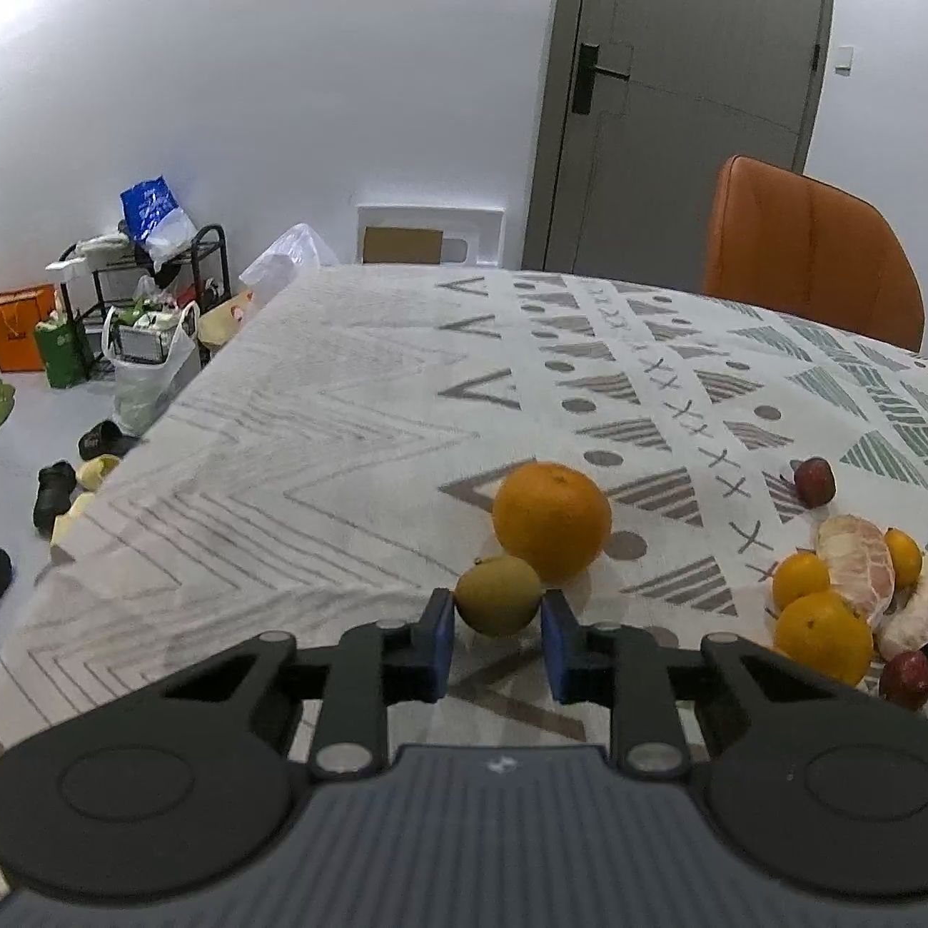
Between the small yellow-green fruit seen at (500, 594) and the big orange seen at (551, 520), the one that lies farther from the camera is the big orange.
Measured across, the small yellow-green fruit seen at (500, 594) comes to 1 inch.
